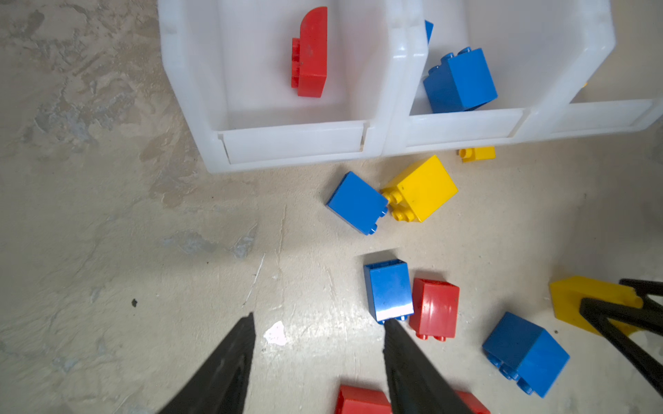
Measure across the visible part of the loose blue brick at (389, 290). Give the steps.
True span ≈ 3.5 cm
Edges: (367, 294), (411, 288)
Span in pixels = √((411 − 367)² + (294 − 288)²) = 44 px
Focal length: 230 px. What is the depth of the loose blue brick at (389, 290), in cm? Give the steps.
Distance from the camera = focal length × true span ÷ span in pixels = 230 × 3.5 ÷ 44 = 18.3 cm
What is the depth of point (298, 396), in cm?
18.4
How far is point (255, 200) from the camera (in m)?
0.187
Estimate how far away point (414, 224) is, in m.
0.204
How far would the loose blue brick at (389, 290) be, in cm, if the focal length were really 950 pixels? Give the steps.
Distance from the camera = focal length × true span ÷ span in pixels = 950 × 3.5 ÷ 44 = 75.6 cm
